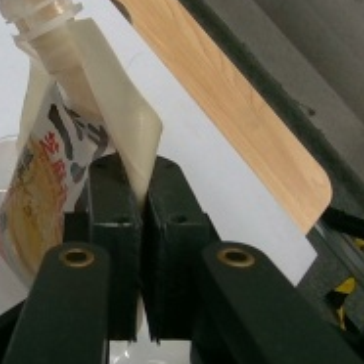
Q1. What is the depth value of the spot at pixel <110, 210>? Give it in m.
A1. Somewhere near 0.084 meters.

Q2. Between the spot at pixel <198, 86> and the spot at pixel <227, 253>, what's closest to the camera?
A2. Pretty sure it's the spot at pixel <227, 253>.

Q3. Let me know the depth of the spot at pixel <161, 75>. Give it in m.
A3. It's 0.333 meters away.

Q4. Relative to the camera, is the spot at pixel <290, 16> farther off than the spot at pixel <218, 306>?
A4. Yep.

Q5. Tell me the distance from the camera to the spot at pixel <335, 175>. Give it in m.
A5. The depth is 1.383 meters.

